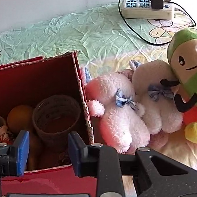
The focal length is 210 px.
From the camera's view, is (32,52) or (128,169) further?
(32,52)

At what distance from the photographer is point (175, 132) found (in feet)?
1.03

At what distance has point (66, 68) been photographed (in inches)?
11.84

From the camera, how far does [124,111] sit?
248mm

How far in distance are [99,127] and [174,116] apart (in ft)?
0.32

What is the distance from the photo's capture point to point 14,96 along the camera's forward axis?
0.32 metres

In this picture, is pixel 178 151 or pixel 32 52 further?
pixel 32 52

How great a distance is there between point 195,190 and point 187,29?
240 millimetres

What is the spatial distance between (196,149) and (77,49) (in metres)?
0.33

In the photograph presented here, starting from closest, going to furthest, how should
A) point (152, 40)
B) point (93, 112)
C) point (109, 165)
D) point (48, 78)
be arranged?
point (109, 165), point (93, 112), point (48, 78), point (152, 40)

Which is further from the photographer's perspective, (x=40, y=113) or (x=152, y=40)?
(x=152, y=40)

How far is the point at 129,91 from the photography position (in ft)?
0.88

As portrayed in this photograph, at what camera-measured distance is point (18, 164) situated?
8.8 centimetres

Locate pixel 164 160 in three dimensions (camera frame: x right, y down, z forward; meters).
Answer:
(0.028, 0.025, 0.085)

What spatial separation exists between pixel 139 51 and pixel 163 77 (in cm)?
19.6

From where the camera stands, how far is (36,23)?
0.60 m

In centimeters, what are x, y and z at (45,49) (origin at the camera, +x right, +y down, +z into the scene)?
(-12.5, -11.6, 49.4)

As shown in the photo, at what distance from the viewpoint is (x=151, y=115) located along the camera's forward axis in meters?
0.26

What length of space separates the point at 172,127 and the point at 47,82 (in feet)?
0.62

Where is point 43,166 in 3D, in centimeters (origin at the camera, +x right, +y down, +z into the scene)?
(-7.4, 9.7, 28.7)

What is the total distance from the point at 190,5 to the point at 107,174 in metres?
0.79

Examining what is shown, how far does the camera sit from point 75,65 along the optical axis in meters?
0.27

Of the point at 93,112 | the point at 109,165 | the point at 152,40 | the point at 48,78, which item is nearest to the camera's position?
the point at 109,165
